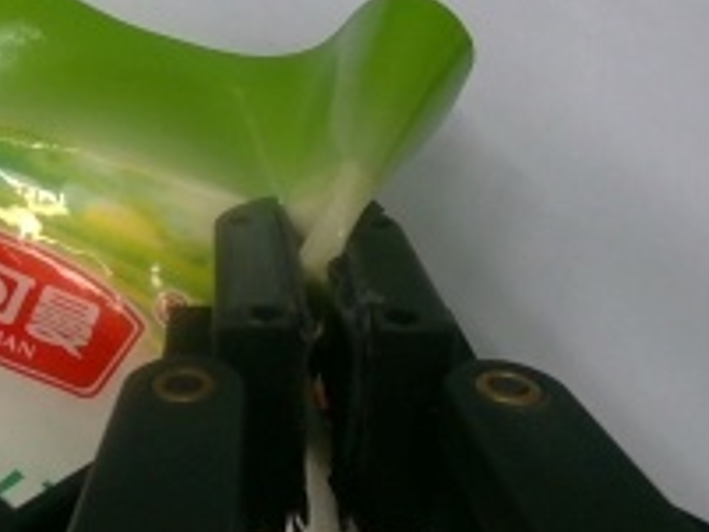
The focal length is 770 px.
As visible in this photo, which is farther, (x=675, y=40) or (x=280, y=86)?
(x=675, y=40)

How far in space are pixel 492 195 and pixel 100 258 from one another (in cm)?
8.4

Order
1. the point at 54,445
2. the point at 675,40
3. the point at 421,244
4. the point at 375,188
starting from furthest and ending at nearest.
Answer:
the point at 675,40, the point at 421,244, the point at 375,188, the point at 54,445

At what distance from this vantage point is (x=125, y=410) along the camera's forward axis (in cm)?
6.6

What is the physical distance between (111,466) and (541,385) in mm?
41

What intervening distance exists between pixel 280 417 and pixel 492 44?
0.107 meters

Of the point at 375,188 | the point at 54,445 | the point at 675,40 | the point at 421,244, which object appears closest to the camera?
the point at 54,445

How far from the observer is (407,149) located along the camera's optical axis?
0.327ft

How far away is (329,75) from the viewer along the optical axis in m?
0.101

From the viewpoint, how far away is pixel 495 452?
0.066 metres

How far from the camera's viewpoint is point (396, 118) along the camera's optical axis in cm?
9.8

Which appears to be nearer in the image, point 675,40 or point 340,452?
point 340,452

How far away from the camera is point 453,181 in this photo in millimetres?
146

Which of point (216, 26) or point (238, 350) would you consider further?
point (216, 26)

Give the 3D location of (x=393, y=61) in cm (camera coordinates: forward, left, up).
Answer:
(9.9, -0.5, 2.6)

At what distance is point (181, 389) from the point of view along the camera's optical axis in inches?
2.80

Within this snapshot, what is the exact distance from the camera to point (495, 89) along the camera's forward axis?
0.509 ft

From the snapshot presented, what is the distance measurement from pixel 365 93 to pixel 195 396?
1.86 inches

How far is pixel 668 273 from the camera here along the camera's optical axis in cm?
14.7

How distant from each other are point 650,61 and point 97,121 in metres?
0.117

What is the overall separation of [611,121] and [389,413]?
0.328ft

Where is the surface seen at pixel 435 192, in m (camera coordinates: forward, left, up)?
(0.145, -0.014, 0.014)

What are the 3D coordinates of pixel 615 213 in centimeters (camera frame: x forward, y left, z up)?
(15.0, -4.7, 1.0)
